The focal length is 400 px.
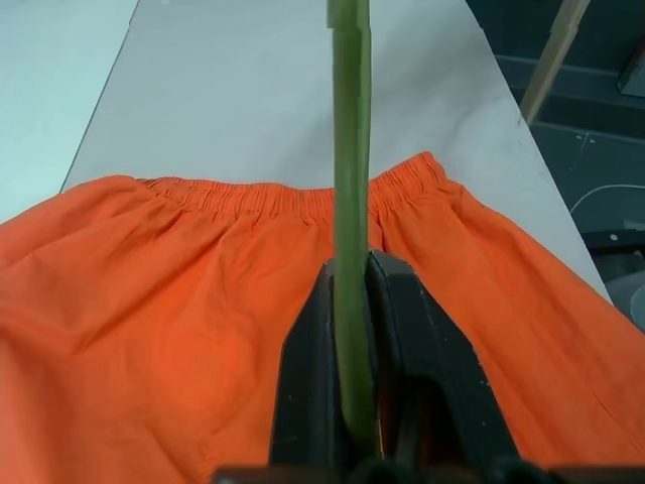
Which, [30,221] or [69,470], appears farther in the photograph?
[30,221]

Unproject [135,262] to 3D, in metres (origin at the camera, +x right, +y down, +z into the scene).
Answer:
(-0.113, 0.012, 0.242)

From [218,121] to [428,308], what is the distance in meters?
0.328

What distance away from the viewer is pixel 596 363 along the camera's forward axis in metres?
0.197

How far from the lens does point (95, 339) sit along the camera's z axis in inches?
8.83

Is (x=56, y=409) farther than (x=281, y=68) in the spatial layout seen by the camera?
No

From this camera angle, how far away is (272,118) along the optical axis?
0.353m

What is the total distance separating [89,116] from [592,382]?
436 mm

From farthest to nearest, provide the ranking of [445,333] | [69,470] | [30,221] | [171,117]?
[171,117] → [30,221] → [69,470] → [445,333]

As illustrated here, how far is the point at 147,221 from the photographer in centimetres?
25.3

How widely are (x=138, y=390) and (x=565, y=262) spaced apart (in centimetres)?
27.3

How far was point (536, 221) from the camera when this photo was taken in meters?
0.276

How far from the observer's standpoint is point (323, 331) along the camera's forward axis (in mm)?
69

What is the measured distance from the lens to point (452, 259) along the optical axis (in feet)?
0.748

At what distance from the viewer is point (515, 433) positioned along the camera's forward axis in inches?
7.52

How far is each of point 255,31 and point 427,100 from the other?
8.45 inches

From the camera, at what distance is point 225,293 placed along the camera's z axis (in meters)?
0.238

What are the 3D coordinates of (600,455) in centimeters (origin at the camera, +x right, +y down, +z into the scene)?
(13.1, 10.0, 18.2)

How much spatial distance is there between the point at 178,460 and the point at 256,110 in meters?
0.282

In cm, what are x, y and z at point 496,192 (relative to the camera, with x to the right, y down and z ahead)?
(13.1, -3.8, 29.3)

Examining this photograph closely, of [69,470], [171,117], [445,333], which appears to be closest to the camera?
[445,333]

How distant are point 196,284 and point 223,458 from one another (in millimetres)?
99

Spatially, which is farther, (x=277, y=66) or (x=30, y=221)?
(x=277, y=66)
